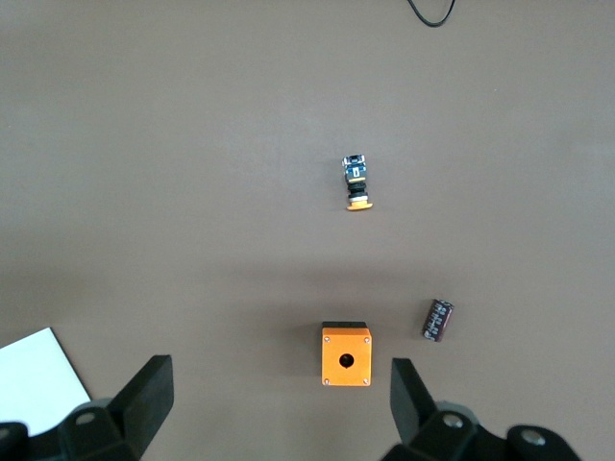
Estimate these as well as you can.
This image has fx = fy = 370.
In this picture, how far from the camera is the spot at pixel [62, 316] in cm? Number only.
61.6

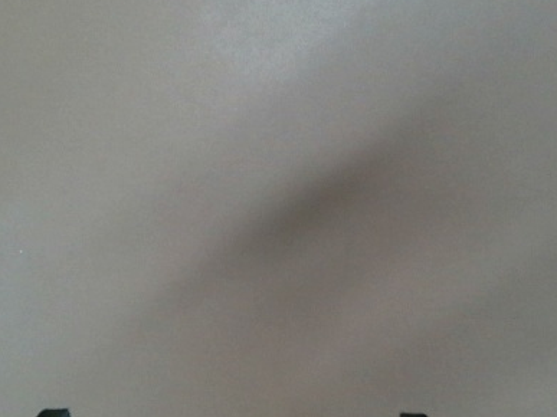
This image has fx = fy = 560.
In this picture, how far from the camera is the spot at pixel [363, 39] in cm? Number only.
39.5

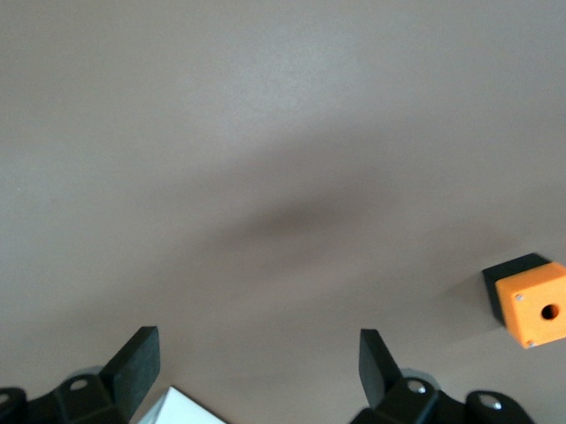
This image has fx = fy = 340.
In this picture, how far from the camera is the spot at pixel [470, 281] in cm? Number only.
44.3

